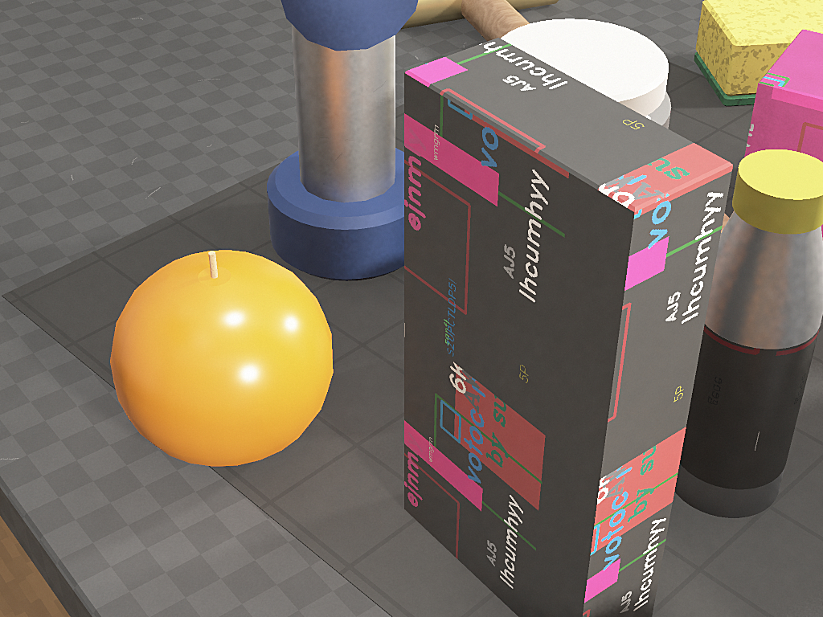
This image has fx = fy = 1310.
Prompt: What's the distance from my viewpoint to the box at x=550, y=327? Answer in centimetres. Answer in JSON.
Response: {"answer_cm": 36.4}

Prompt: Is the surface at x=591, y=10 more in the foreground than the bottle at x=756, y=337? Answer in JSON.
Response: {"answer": false}

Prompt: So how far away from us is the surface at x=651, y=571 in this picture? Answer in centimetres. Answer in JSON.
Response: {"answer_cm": 42.6}

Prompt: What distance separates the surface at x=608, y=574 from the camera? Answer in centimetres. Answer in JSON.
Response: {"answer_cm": 40.7}

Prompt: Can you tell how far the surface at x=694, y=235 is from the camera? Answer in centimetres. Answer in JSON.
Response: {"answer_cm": 34.0}

